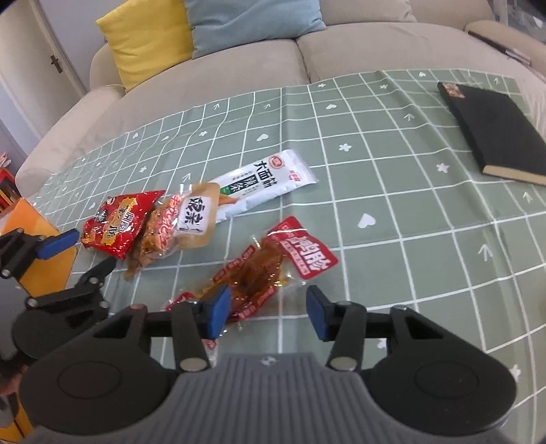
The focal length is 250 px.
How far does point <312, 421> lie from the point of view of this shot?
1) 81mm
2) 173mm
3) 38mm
3
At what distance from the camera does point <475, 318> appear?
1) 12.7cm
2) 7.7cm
1
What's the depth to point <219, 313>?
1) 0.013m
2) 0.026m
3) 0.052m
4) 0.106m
4
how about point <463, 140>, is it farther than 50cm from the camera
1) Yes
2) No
2
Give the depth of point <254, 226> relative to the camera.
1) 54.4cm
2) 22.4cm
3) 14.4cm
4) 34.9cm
2
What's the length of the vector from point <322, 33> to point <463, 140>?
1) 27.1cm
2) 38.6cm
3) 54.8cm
3
